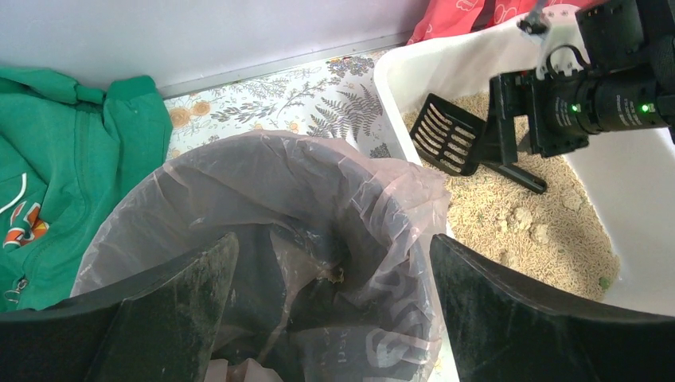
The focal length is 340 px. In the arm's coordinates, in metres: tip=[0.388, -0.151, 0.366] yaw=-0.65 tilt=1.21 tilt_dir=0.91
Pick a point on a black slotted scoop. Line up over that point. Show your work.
Black slotted scoop: at (446, 131)
Going straight down, the gripper lands at: (331, 288)
Offset right in the picture ≈ 0.177 m
Offset up in the picture ≈ 0.238 m
Picture right, in the arm's axes = (cos(yaw), sin(yaw)) = (cos(-0.65), sin(-0.65)) = (0.796, -0.605)
Picture up, in the arm's axes = (-sin(yaw), cos(yaw)) = (0.605, 0.796)
Move = offset right × picture right + offset up × picture up = 0.177 × (0.796, -0.605) + 0.238 × (0.605, 0.796) = (0.285, 0.082) m
New position = tip + move = (0.388, -0.151) + (0.285, 0.082) = (0.673, -0.069) m
Length of the move = √(0.285² + 0.082²) = 0.297 m
Already lined up (within 0.02 m)? 0.297 ≥ 0.02, so no
